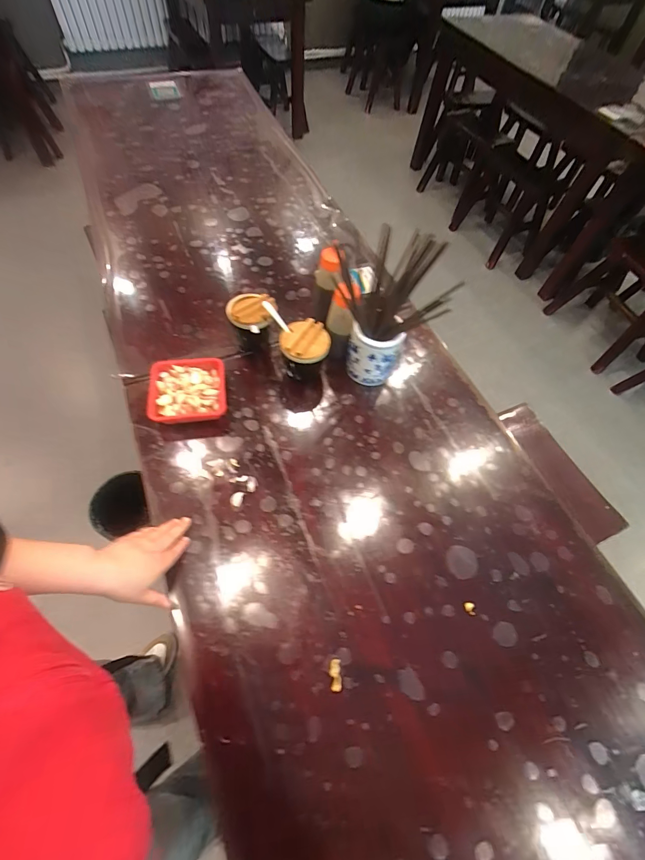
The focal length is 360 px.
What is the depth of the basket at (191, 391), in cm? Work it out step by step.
Opposite edges: (147, 392), (226, 392)
True size ≈ 14.9 cm
Size in the image = 226 - 147 = 79 px
Distance from the camera = focal length · true size / size in the image = 360 · 14.9 / 79 = 67.9 cm
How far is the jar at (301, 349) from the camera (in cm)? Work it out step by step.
Opposite edges: (308, 318), (308, 381)
True size ≈ 12.5 cm
Size in the image = 381 - 318 = 63 px
Distance from the camera = focal length · true size / size in the image = 360 · 12.5 / 63 = 71.4 cm
